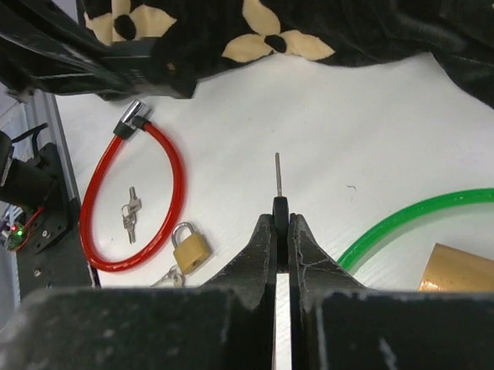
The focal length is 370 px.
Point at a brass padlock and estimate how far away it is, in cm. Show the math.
Position in the image: (192, 251)
Opposite edges: (175, 257), (200, 234)
Span in pixels = sqrt((200 - 175)**2 + (257 - 234)**2) = 34 px
Actual span ~ 3.7 cm
Distance = focal length * actual span / span in pixels = 370 * 3.7 / 34 = 40.3 cm
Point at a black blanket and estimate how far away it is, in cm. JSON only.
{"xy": [339, 20], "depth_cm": 36.7}
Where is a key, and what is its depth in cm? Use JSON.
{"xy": [172, 275], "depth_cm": 39.9}
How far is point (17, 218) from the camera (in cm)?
55.5
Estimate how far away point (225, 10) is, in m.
0.421
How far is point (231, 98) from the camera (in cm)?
48.4
